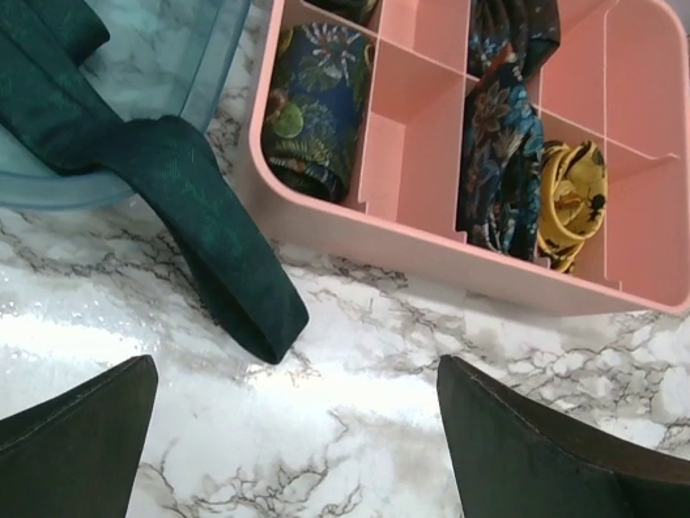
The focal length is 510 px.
Q: How far apart sideways are the gripper tips and the pink divided tray at (x=387, y=226), and in what direction, in centimetres? Roughly is fine. Count right as positive.
A: +4
Q: Would moving the gripper 24 centimeters in its pointing direction leave it still before the pink divided tray at (x=387, y=226)?
A: No
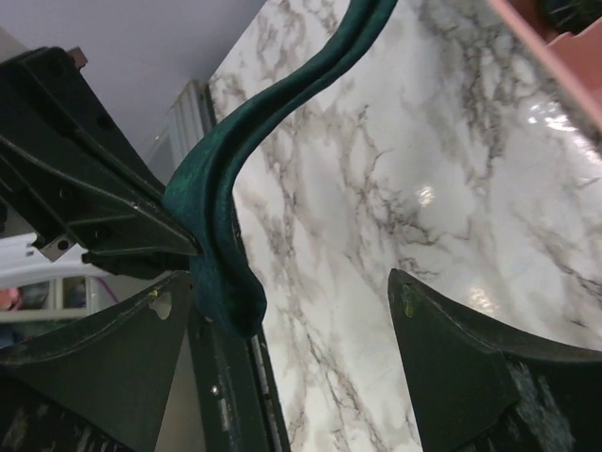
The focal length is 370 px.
Q: How far apart sideways are the gripper tips and the pink divided tray at (x=571, y=56), and in what direction, in centimetres? Roughly is fine. Positive means right.
A: +14
Q: Would moving the gripper 4.3 centimeters in its pointing direction leave it still before the pink divided tray at (x=571, y=56)?
A: Yes
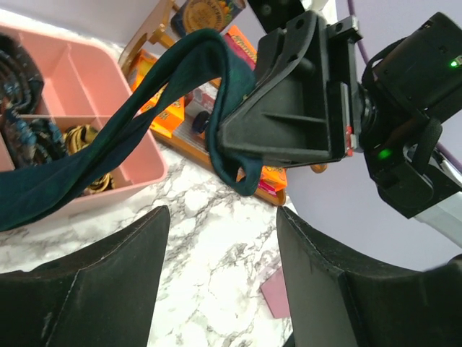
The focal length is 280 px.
Q: How far apart sideways are the gripper tips and the pink divided tray at (x=102, y=84), and in what direction, in centimetres? Roughly is fine. Positive means right.
A: -20
Q: Would moving the gripper 20 centimeters in its pointing direction leave it still before the pink divided tray at (x=102, y=84)?
A: Yes
